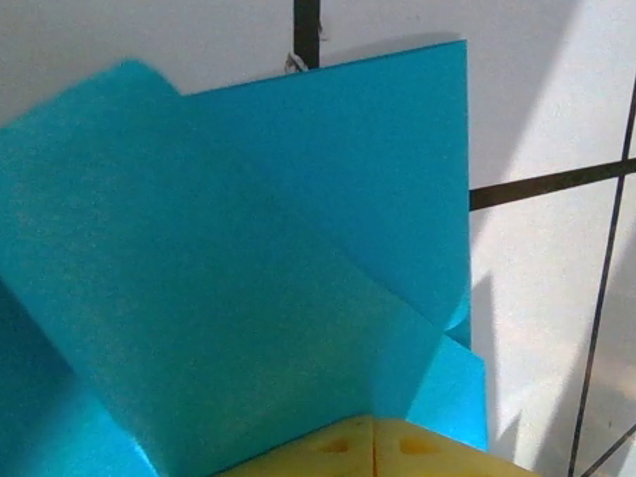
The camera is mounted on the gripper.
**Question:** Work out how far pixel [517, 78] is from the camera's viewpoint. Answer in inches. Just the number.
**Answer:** 3.8

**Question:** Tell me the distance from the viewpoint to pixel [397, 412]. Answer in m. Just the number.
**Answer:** 0.094

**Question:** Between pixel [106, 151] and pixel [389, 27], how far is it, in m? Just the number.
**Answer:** 0.041

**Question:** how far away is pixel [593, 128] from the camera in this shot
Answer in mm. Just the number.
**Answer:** 119

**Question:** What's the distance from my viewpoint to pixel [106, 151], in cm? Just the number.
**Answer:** 5.6

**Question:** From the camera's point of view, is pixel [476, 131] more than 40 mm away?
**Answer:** Yes

